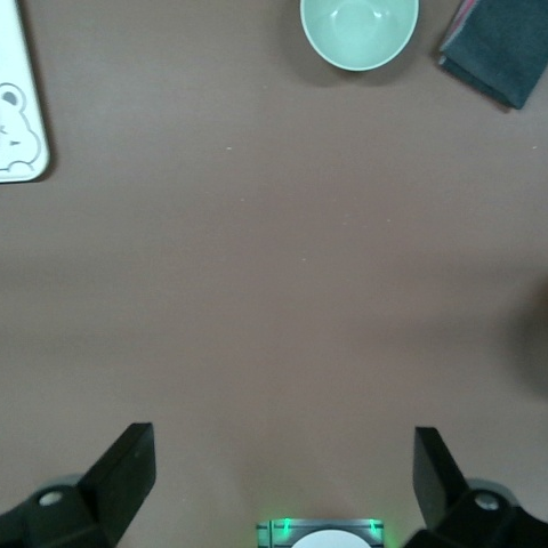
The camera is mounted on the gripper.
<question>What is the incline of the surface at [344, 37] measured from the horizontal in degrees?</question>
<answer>6 degrees</answer>
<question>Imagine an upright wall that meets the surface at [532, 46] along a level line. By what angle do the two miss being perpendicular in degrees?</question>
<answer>8 degrees</answer>
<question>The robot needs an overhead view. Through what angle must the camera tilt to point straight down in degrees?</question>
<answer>15 degrees</answer>
